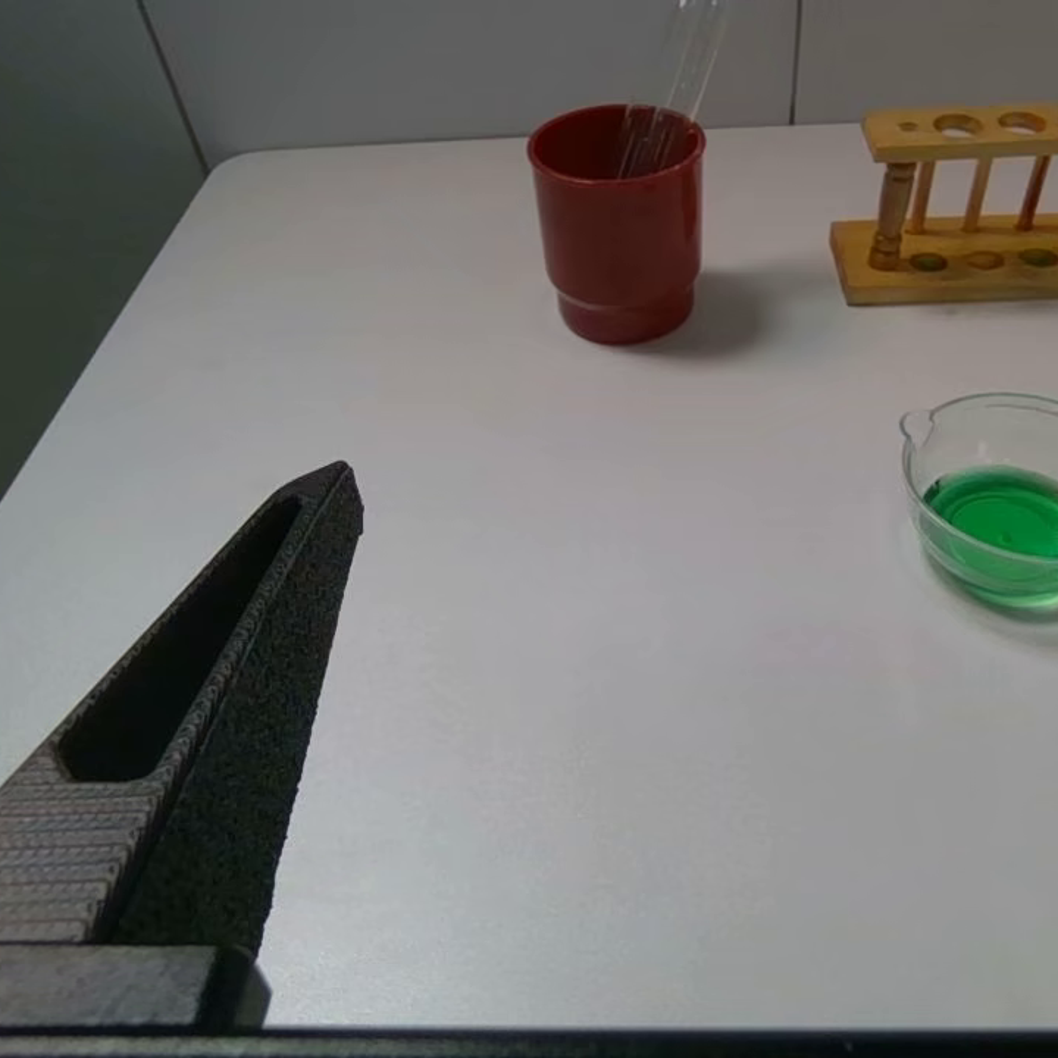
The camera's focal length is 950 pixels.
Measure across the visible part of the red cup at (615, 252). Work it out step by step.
True size ≈ 11.6 cm
Endpoints: (615, 105), (615, 343)
Size in the image = 343 − 105 = 238 px
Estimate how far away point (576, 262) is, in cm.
44.5
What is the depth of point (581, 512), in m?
0.394
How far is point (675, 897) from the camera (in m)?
0.284
